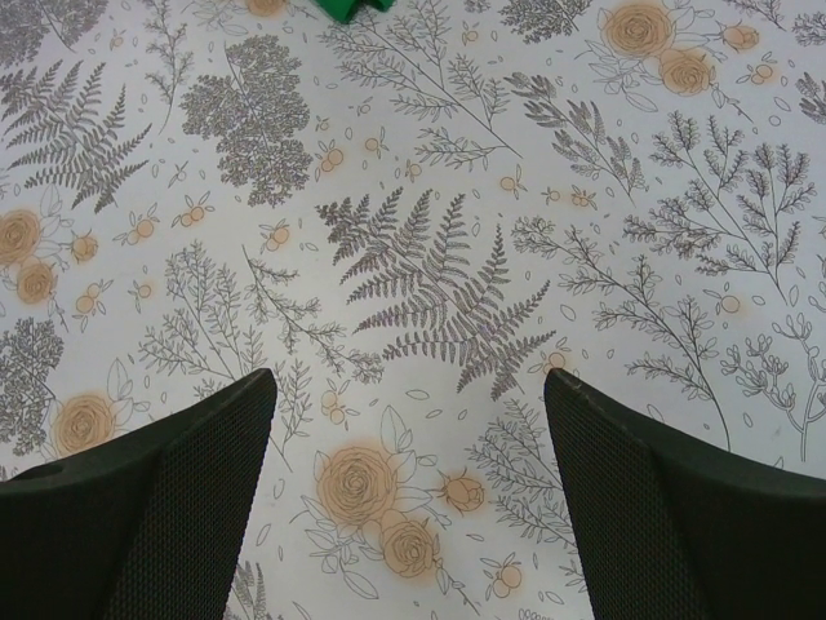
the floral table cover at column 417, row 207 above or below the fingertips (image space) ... Above.
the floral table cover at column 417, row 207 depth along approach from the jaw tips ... 0.161 metres.
